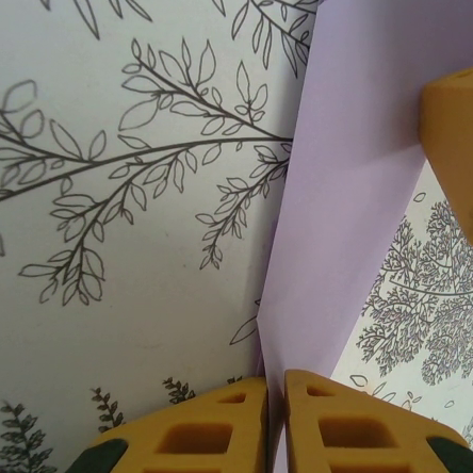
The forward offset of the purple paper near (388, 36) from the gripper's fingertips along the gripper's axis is 1.1 in.
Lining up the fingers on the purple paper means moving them 0.9 in to the right and 2.8 in up.
